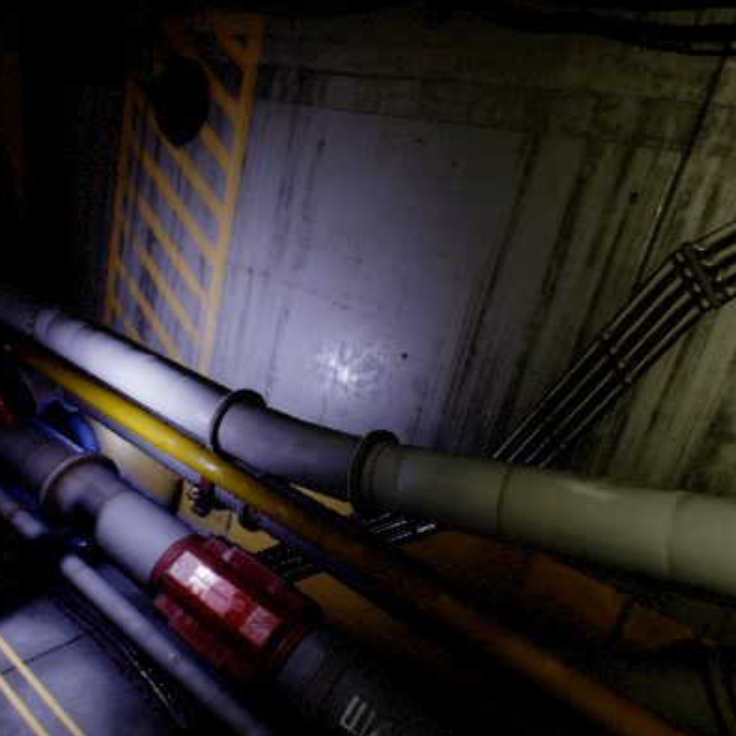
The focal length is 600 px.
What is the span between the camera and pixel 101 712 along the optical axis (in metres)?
4.40

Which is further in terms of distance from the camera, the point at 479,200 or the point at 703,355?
the point at 479,200

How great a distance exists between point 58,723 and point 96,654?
0.75 metres

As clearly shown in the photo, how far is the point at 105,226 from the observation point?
24.6 feet

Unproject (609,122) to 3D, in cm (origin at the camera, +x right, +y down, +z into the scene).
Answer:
(160, -162, 425)

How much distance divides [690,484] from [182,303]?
5288mm

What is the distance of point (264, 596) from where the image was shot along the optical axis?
16.6 feet

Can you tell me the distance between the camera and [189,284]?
670cm

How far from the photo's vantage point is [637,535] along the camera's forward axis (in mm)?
3124

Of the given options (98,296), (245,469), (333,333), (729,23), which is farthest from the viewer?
(98,296)

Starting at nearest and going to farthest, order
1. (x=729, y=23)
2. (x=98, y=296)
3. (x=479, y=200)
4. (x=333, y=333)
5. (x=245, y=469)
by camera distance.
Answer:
(x=729, y=23)
(x=479, y=200)
(x=245, y=469)
(x=333, y=333)
(x=98, y=296)

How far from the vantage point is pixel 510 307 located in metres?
4.69

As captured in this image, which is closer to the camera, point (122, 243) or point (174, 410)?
point (174, 410)

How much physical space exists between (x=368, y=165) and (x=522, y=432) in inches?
103

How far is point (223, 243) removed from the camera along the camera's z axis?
6.35 m

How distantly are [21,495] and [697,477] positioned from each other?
710 cm

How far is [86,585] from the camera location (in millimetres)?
5356

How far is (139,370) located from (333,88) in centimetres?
305

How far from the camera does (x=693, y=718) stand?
11.4ft

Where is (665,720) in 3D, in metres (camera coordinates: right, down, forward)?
(1.69, 2.02, 3.36)

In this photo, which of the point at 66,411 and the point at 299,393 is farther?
the point at 66,411

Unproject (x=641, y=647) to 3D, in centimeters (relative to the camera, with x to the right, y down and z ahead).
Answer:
(196, 203, 429)

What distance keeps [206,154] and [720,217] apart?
15.7 feet
